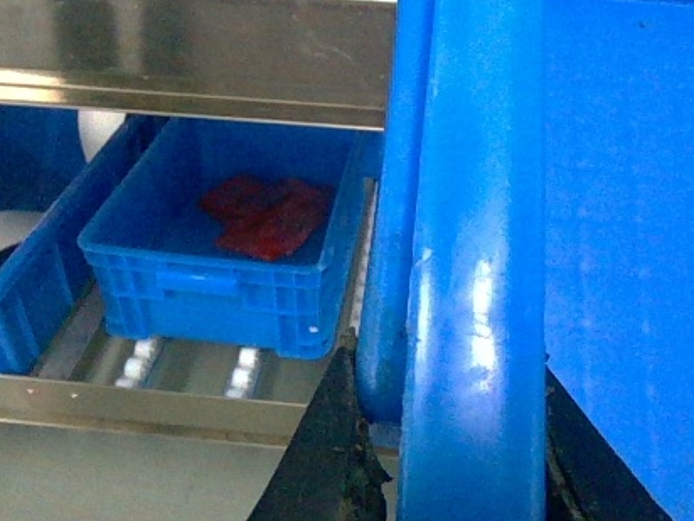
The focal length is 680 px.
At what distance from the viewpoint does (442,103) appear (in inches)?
3.44

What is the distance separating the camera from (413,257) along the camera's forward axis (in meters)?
0.08

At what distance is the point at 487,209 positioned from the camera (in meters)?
0.08

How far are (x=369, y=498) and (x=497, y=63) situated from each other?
57 millimetres

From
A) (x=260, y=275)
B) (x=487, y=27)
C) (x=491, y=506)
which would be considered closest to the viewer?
(x=491, y=506)

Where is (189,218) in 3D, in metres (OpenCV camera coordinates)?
(-0.259, -0.071, 1.138)

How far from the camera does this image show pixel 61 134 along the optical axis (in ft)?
3.88

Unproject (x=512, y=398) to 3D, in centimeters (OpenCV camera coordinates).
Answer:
(1.7, 1.4, 7.1)

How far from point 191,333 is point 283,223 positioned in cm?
26.0

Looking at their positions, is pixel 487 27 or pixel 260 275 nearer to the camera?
pixel 487 27

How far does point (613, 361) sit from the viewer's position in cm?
23.0

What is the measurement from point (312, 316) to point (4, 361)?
39.3cm

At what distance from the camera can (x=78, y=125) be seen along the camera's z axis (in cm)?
116.3

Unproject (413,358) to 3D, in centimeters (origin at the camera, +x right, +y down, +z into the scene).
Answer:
(0.7, 1.1, 7.5)

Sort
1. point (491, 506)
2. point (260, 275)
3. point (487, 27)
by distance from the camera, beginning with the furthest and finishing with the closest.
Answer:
1. point (260, 275)
2. point (487, 27)
3. point (491, 506)

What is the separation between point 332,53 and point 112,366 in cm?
64.7

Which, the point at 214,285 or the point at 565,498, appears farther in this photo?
the point at 214,285

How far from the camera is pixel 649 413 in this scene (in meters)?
0.22

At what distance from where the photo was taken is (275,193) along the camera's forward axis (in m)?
1.18

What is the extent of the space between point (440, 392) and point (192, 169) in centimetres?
114.1

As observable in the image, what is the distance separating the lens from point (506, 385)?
72 mm

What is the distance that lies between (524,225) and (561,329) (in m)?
0.17

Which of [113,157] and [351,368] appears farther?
[113,157]
